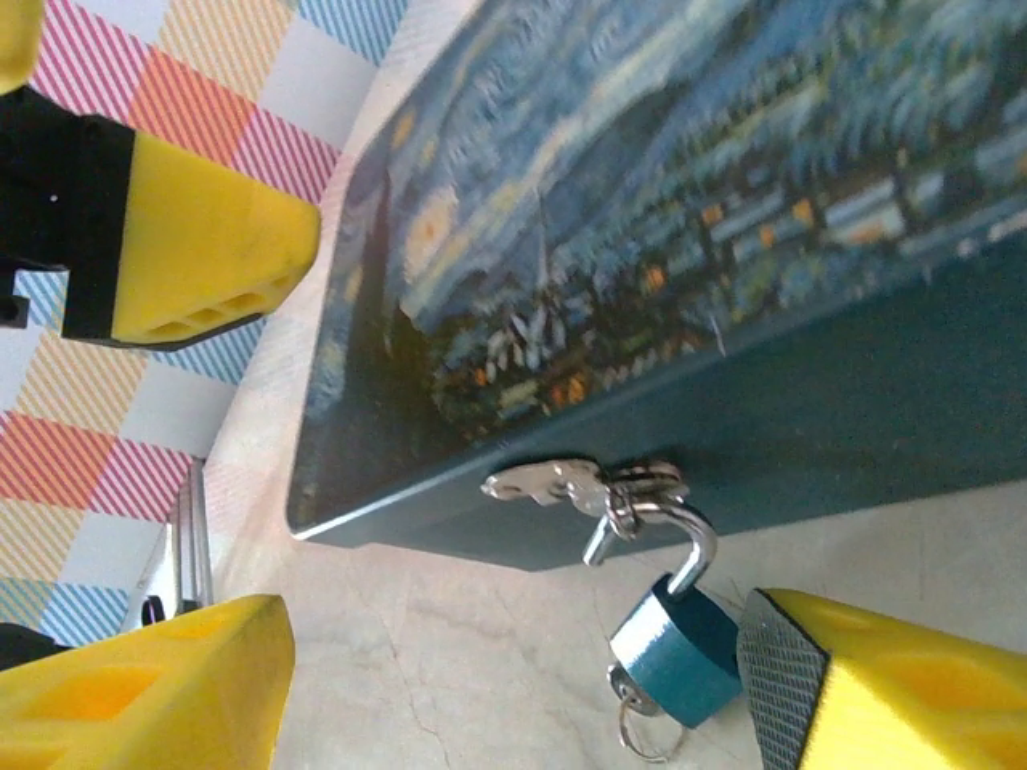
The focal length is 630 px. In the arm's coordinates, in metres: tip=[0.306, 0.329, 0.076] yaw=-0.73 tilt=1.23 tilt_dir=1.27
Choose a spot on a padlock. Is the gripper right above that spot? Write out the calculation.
Padlock: at (674, 655)
Where the gripper would land: (705, 658)
Offset right in the image: about -0.006 m
Offset up in the image: about 0.001 m
Image right, in the arm's axes = (cos(yaw), sin(yaw)) = (cos(-0.73), sin(-0.73)) = (0.745, -0.667)
Image up, in the arm's axes = (-sin(yaw), cos(yaw)) = (0.667, 0.745)
Move = offset right * image right + offset up * image up = -0.006 * (0.745, -0.667) + 0.001 * (0.667, 0.745) = (-0.004, 0.005) m
New position = tip + move = (0.306, 0.329) + (-0.004, 0.005) = (0.302, 0.334) m
Distance to move = sqrt((-0.004)^2 + 0.005^2) = 0.006 m
Lined up (within 0.02 m)? 0.006 < 0.02, so yes
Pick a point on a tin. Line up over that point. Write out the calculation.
Tin: at (674, 210)
Where the gripper would land: (705, 658)
Offset right in the image: about 0.045 m, ignoring height (the point only appears left of the landing spot because of the viewpoint)
Offset up in the image: about 0.041 m
Image right, in the arm's axes = (cos(yaw), sin(yaw)) = (cos(-0.73), sin(-0.73)) = (0.745, -0.667)
Image up, in the arm's axes = (-sin(yaw), cos(yaw)) = (0.667, 0.745)
Move = offset right * image right + offset up * image up = 0.045 * (0.745, -0.667) + 0.041 * (0.667, 0.745) = (0.061, 0.001) m
New position = tip + move = (0.306, 0.329) + (0.061, 0.001) = (0.367, 0.330) m
Distance to move = sqrt(0.061^2 + 0.001^2) = 0.061 m
Lined up before moving (within 0.02 m)? 0.061 >= 0.02, so no
